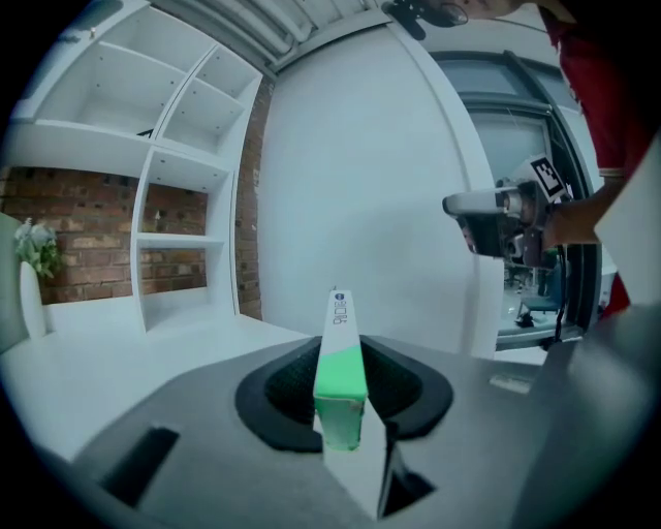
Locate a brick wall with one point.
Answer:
[177, 218]

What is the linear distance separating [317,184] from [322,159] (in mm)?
129

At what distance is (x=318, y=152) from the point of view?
667 mm

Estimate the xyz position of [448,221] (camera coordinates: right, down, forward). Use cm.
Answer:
(38.8, -14.0, 44.7)

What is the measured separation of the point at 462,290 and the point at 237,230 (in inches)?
41.15

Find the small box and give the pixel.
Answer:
[338, 315]

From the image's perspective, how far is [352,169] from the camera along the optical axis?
23.39 inches

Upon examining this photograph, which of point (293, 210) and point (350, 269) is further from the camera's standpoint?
point (293, 210)

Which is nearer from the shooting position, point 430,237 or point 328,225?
point 430,237

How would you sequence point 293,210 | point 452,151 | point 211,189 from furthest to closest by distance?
point 293,210 > point 211,189 > point 452,151

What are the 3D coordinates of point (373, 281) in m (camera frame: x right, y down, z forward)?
(0.151, 0.071, 0.579)

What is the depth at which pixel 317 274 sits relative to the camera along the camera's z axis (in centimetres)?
69.0

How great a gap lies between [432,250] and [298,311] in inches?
25.32

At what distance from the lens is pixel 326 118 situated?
0.64m

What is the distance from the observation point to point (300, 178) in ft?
2.36

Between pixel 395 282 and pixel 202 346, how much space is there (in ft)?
1.96

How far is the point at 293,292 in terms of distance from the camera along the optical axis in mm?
759

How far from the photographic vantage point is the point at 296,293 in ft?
2.46

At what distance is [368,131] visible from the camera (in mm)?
553
